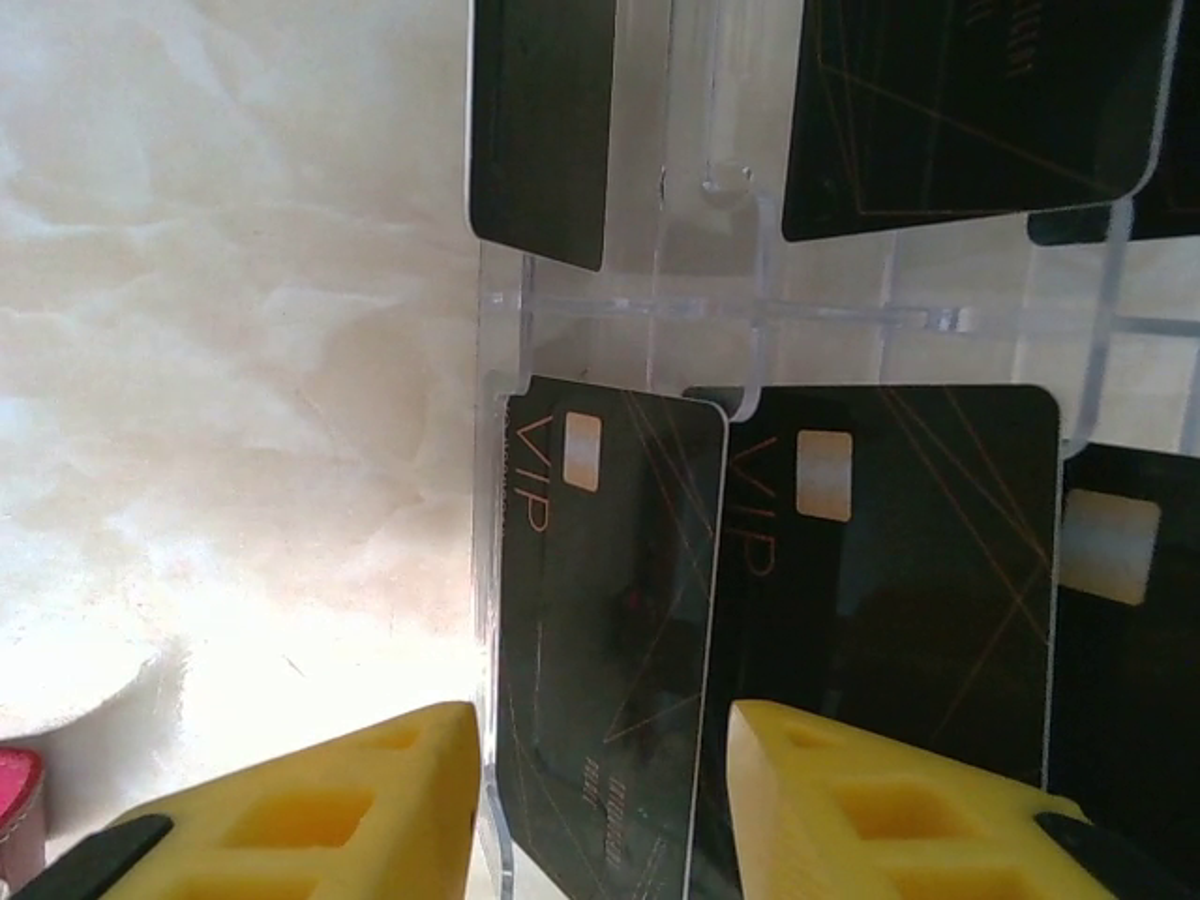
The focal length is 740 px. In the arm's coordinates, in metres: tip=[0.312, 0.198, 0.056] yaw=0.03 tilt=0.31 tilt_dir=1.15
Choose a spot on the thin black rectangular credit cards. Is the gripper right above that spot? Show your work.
Thin black rectangular credit cards: pixel (610, 638)
Spot straight below the gripper: (591, 688)
Error right in the image ≈ 0.002 m
Error up in the image ≈ 0.008 m
Image right, in the arm's axes = (cos(yaw), sin(yaw)) = (cos(0.03), sin(0.03)) = (1.000, 0.030)
Image up, in the arm's axes = (-sin(yaw), cos(yaw)) = (-0.030, 1.000)
Move = error right · image right + error up · image up = 0.002 · (1.000, 0.030) + 0.008 · (-0.030, 1.000) = (0.002, 0.008) m
Target = tip + move = (0.312, 0.198) + (0.002, 0.008) = (0.314, 0.206) m
Distance to move = √(0.002² + 0.008²) = 0.008 m
Lined up (within 0.02 m)? 0.008 < 0.02, so yes
